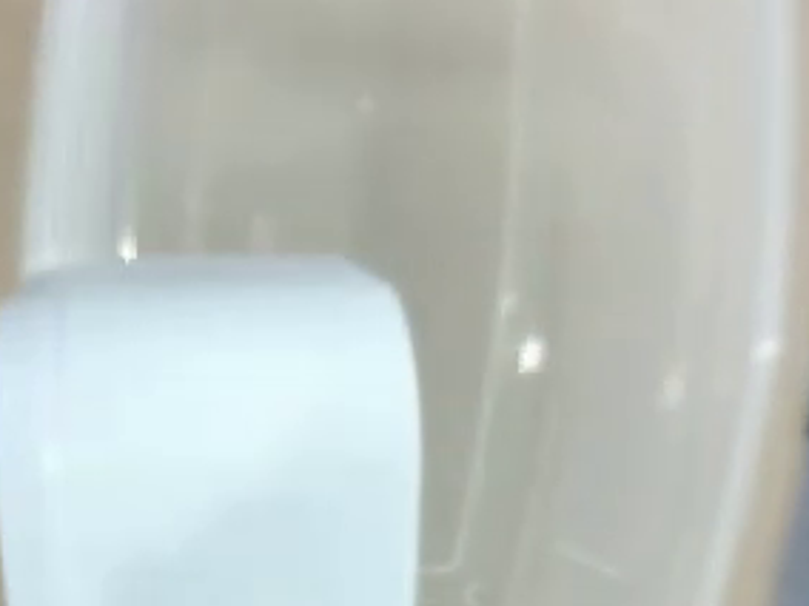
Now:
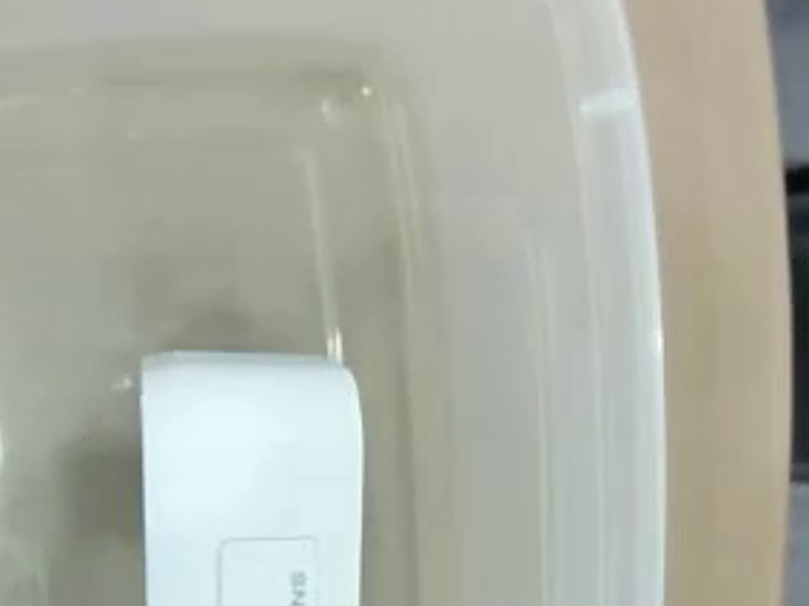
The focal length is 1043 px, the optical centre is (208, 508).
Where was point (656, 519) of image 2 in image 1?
[772, 233]
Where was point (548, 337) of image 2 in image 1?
[701, 117]
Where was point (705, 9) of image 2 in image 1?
out of view
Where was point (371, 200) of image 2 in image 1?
[562, 23]
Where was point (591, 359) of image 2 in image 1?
[736, 128]
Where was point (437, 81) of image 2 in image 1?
out of view
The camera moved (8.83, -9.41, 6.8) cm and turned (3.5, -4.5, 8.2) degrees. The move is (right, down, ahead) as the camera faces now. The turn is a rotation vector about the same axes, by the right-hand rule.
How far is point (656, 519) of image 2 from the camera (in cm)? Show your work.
Same point in image 1: (772, 233)
Lens distortion: too large to triangulate
Depth ≈ 20.1 cm
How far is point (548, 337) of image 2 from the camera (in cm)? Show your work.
Same point in image 1: (701, 117)
Lens distortion: too large to triangulate
Depth ≈ 22.3 cm
